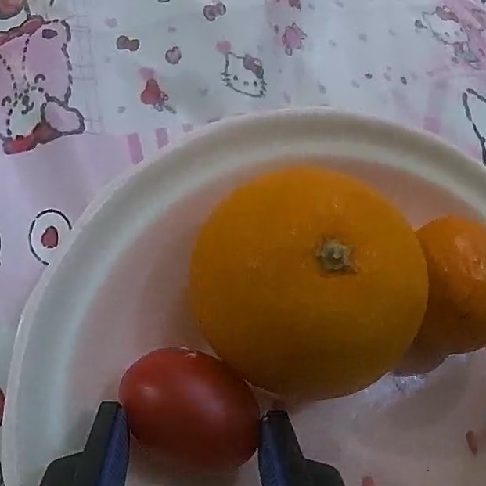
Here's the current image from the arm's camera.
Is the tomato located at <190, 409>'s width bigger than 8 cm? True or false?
False.
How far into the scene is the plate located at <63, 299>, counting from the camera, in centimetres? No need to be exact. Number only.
12
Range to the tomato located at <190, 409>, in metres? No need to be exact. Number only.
0.11
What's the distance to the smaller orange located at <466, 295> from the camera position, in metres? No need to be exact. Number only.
0.12
